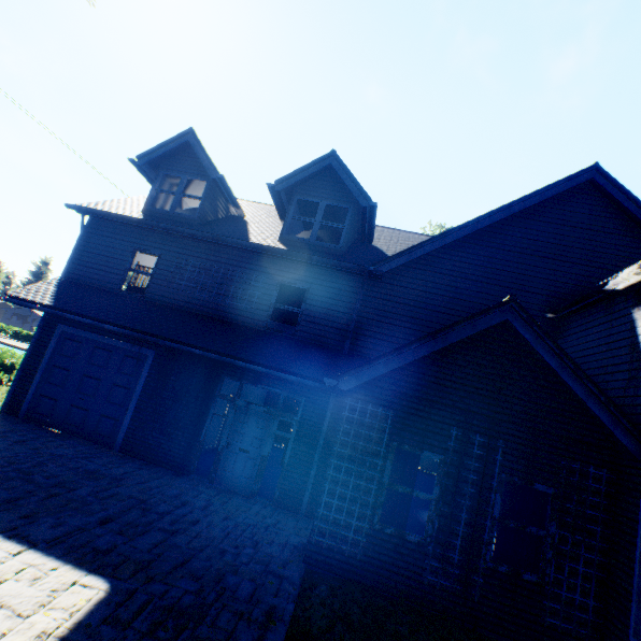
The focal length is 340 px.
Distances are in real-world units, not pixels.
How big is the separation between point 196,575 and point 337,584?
2.52m

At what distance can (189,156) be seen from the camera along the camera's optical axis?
1223 centimetres

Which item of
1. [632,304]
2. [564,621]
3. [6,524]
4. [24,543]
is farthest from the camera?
[632,304]

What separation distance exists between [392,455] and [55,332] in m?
10.8

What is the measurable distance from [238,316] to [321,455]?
4.63m

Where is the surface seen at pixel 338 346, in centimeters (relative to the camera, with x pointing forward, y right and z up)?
(979, 50, -76)

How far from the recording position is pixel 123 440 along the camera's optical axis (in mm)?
9677

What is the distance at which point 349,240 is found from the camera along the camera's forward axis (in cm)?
1152

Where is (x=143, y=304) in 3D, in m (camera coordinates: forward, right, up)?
(10.42, -5.40, 0.47)

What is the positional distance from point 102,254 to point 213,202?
159 inches

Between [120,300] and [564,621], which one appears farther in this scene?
[120,300]

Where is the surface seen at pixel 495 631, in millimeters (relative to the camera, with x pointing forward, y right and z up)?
(5751, 2962, -5282)

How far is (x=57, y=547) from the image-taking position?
4.65 metres

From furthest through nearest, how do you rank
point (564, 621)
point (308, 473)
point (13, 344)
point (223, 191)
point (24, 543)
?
point (13, 344) > point (223, 191) > point (308, 473) > point (564, 621) > point (24, 543)

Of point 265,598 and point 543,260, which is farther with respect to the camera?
point 543,260

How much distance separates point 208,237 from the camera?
1064 centimetres

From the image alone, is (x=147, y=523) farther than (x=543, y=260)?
No

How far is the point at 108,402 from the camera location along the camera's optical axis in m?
10.1

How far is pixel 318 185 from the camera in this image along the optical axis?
11422 mm

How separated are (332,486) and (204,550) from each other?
2.46 meters

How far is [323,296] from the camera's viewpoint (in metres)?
10.2

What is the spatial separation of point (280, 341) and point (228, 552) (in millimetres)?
5157

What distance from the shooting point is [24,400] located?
10266mm
